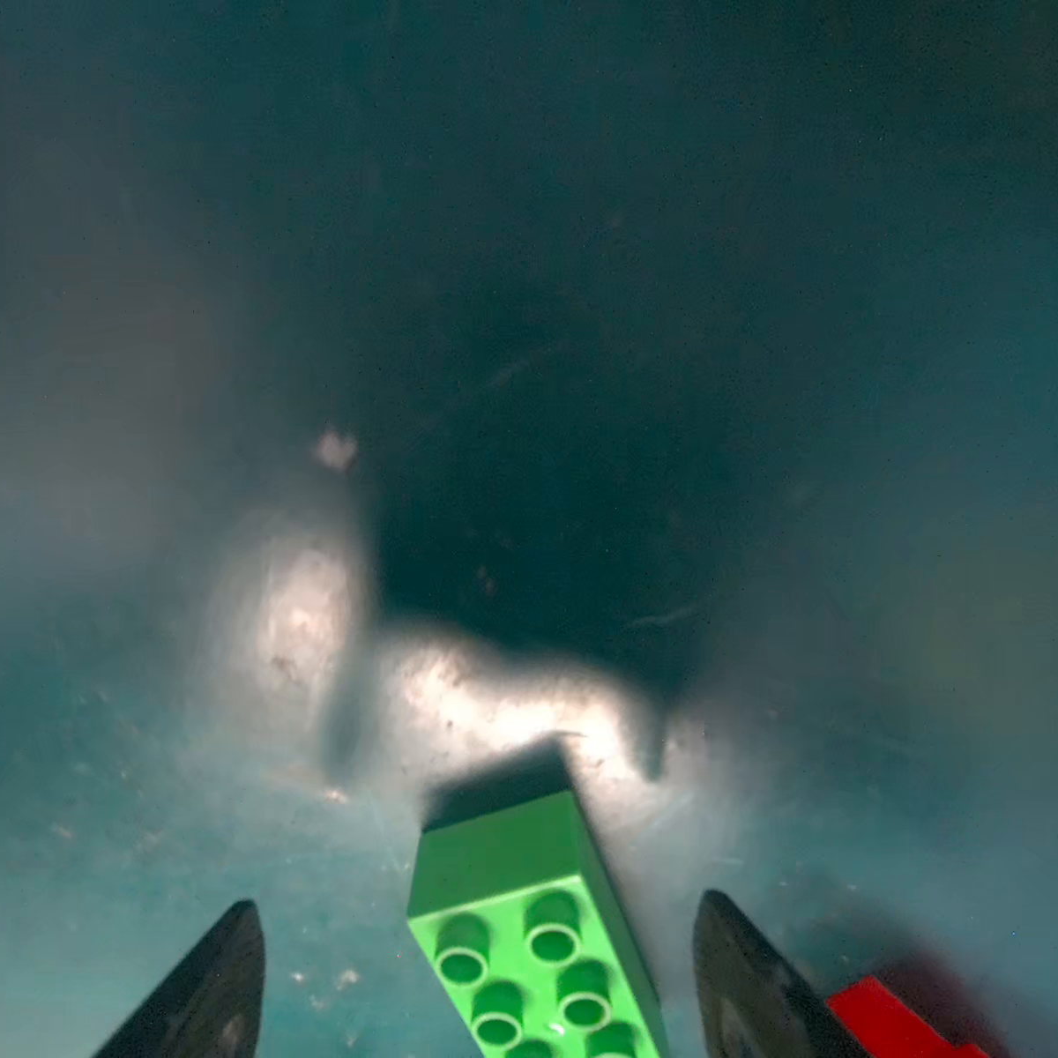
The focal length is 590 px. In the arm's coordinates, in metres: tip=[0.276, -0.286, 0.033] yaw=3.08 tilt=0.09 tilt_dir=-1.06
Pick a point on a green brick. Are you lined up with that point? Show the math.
Green brick: at (517, 923)
Where the gripper would land: (470, 869)
Gap right in the picture ≈ 0.007 m
Gap up in the picture ≈ -0.007 m
Picture right, in the arm's axes = (cos(yaw), sin(yaw)) = (cos(3.08), sin(3.08)) = (-0.998, 0.062)
Picture up, in the arm's axes = (-sin(yaw), cos(yaw)) = (-0.062, -0.998)
Move = gap right × picture right + gap up × picture up = 0.007 × (-0.998, 0.062) + (-0.007) × (-0.062, -0.998) = (-0.007, 0.007) m
Goal = tip + move = (0.276, -0.286) + (-0.007, 0.007) = (0.269, -0.279) m
Length of the move = √((-0.007)² + 0.007²) = 0.010 m
Lined up (within 0.02 m)? 0.010 < 0.02, so yes
